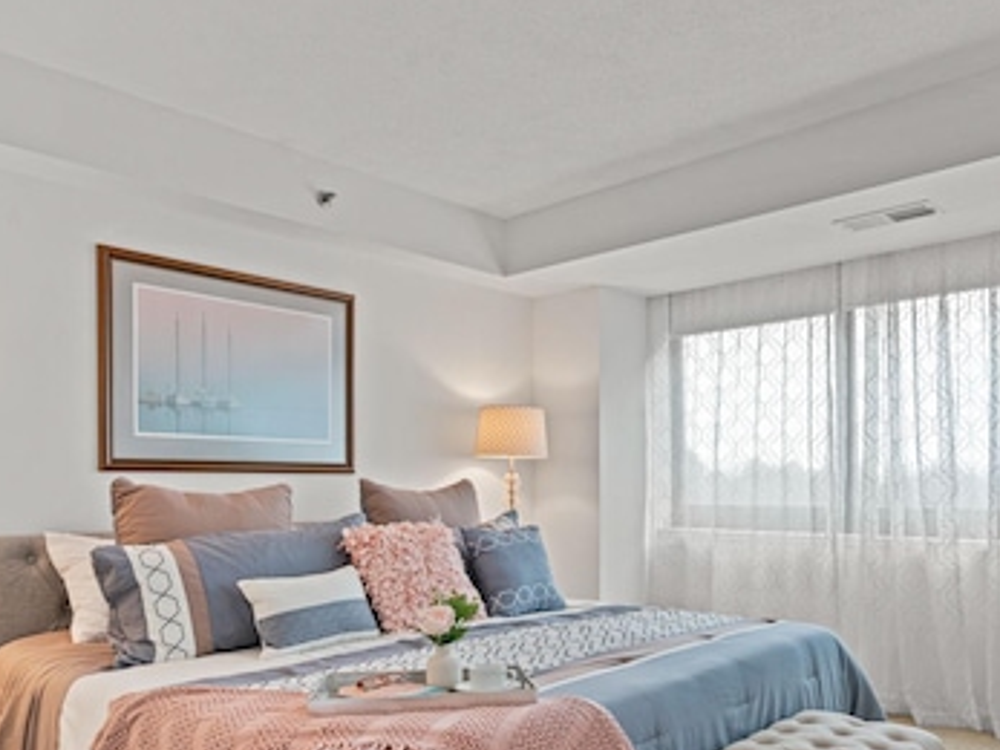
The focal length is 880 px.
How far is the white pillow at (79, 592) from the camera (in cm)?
302.1
